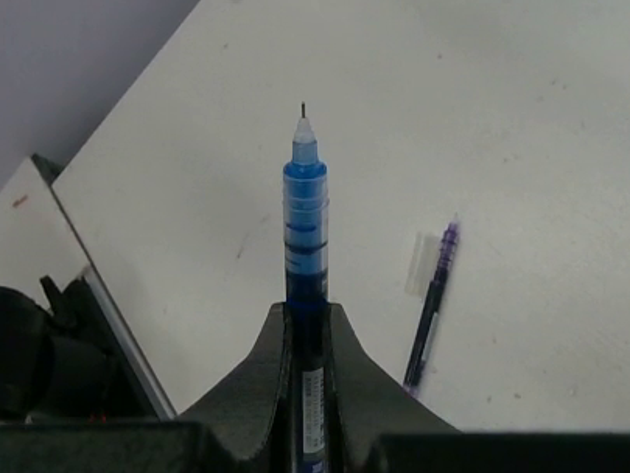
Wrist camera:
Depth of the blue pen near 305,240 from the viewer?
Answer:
12.9 centimetres.
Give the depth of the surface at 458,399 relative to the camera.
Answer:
35.2 centimetres.
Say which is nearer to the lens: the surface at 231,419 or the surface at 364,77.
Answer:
The surface at 231,419.
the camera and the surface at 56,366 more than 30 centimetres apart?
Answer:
Yep.
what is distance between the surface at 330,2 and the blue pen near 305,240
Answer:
43.5 centimetres.
